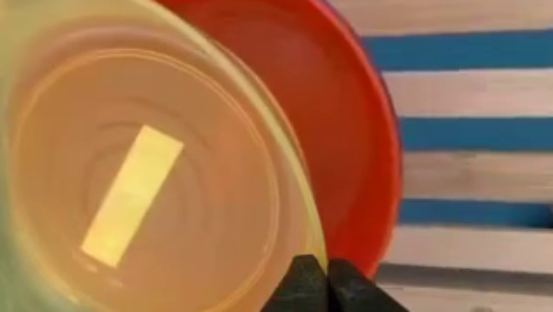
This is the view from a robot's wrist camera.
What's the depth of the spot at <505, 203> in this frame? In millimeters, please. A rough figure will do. 197 mm
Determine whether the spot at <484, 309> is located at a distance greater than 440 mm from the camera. No
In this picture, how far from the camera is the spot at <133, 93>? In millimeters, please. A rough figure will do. 144 mm
